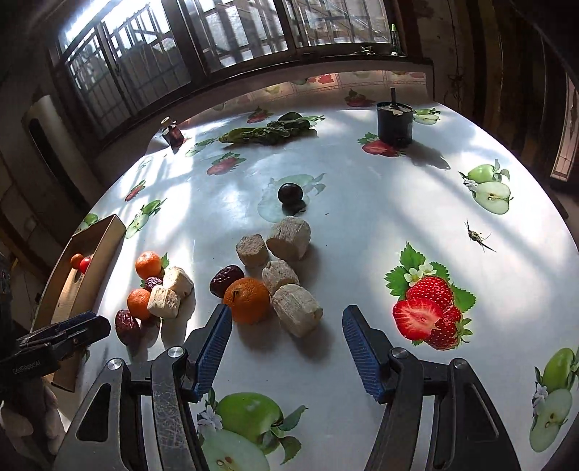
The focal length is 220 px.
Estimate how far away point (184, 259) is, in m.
0.232
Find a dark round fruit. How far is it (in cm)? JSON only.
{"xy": [290, 192], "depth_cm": 23.4}
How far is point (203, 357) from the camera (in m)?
0.073
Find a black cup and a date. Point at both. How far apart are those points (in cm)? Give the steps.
Black cup: at (394, 123), depth ~ 25.9 cm
Date: at (226, 280), depth ~ 17.7 cm
Gap across the image ~ 29.5 cm
Depth gap = 25.9 - 17.7 = 8.2 cm
Total distance = sqrt(gap across the image**2 + depth gap**2) = sqrt(29.5**2 + 8.2**2) = 30.6 cm
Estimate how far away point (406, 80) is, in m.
0.379
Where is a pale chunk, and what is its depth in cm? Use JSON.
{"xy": [297, 309], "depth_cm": 14.0}
